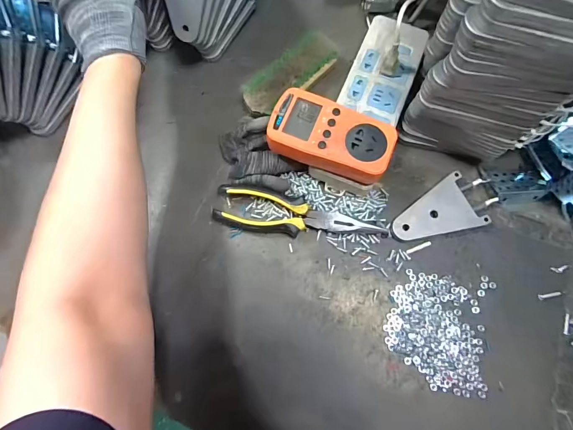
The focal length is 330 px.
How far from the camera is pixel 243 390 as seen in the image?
350 mm

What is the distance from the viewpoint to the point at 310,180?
1.306ft

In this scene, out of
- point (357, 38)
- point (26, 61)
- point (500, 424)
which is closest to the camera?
point (500, 424)

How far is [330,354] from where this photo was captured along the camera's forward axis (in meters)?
0.356

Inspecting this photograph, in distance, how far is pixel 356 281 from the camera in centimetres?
37.4

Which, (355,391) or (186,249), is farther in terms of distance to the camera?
(186,249)

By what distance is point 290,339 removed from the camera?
361 millimetres

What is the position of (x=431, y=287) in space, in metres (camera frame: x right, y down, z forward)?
(0.160, 0.079, 0.366)

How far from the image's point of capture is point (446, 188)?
1.267 ft

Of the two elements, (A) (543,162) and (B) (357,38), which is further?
(B) (357,38)

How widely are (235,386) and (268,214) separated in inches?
7.48

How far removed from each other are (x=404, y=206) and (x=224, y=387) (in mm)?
282

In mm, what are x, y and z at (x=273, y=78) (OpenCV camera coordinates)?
(-16, -167, 405)

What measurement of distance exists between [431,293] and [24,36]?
51.8 cm

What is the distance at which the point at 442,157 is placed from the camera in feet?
1.345

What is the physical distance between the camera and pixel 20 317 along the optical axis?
0.228 metres

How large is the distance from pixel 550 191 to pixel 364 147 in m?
0.227

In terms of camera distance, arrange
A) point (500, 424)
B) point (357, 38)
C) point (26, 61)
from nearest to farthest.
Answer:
point (500, 424) → point (26, 61) → point (357, 38)

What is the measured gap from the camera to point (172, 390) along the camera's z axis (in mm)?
351

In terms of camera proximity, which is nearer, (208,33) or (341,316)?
(341,316)

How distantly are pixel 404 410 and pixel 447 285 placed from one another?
137 mm

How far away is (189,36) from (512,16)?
0.326 metres

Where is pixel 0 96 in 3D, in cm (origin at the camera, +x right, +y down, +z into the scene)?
(-31.5, -13.0, 36.6)
